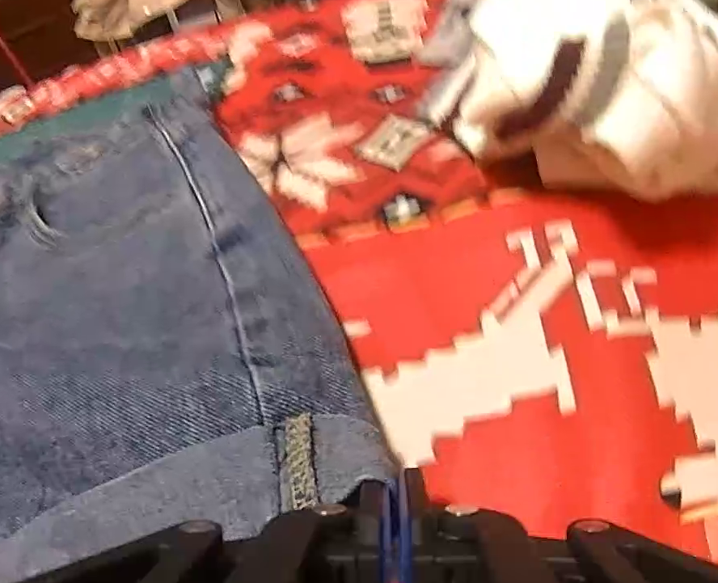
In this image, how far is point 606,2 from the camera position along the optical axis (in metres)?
0.204

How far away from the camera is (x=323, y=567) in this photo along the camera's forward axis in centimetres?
10.0

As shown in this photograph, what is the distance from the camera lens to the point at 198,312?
0.779ft

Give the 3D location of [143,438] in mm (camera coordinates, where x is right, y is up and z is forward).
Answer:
(-79, -52, 205)

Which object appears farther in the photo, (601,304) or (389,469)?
(601,304)

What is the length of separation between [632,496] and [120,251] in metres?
0.245

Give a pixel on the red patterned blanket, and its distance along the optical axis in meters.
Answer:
[614, 307], 0.205 meters

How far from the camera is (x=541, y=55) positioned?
0.683 ft

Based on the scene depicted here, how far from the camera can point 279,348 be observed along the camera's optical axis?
21.6 centimetres

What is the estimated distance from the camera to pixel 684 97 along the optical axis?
17.1 cm

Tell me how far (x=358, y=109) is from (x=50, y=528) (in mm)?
266

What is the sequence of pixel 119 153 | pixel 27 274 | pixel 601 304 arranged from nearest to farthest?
pixel 601 304 < pixel 27 274 < pixel 119 153

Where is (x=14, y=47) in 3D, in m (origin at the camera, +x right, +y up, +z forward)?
(-1.149, 0.832, 1.652)

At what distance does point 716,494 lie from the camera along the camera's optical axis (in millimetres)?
151

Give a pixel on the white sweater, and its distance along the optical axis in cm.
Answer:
(614, 73), 18.8 cm

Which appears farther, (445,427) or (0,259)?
(0,259)

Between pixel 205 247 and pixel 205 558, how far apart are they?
199mm

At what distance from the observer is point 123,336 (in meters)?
0.240

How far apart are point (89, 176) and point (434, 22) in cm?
25.9
